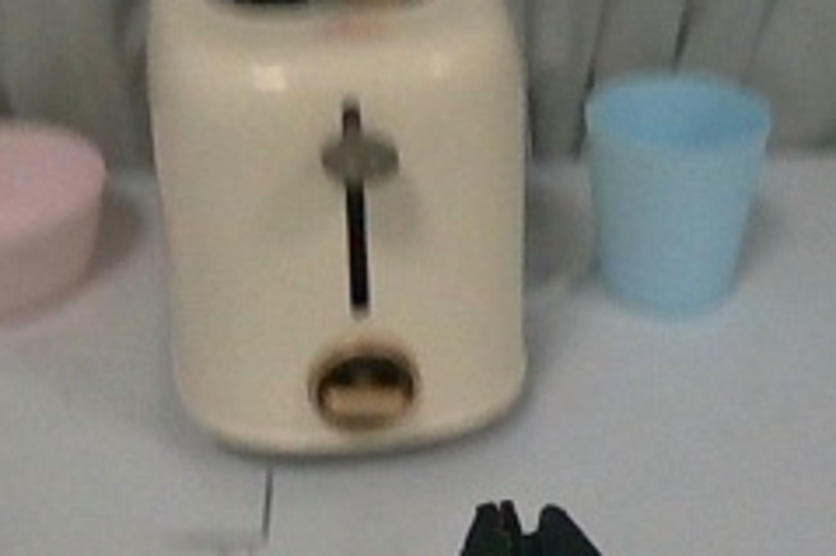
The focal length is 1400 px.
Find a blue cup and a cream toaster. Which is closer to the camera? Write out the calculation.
Blue cup: pixel (666, 222), depth ≈ 57.5 cm
Cream toaster: pixel (337, 134), depth ≈ 44.0 cm
Comparison: 44.0 < 57.5
Closer: cream toaster
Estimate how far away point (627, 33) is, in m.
0.671
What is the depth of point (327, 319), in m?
0.471
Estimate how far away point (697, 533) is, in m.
0.479
